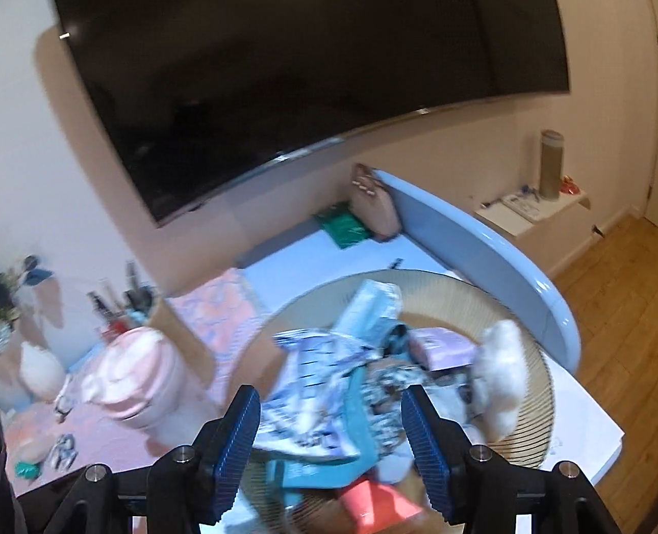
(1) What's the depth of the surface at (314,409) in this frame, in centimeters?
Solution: ~19.6 cm.
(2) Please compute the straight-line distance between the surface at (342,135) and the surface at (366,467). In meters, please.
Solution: ~0.407 m.
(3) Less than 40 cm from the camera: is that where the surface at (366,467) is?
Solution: Yes.
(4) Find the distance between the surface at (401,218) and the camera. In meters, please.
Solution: ~0.477 m.
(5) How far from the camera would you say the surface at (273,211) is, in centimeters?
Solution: ~55.8 cm.
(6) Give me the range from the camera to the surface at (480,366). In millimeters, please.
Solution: ~200 mm.
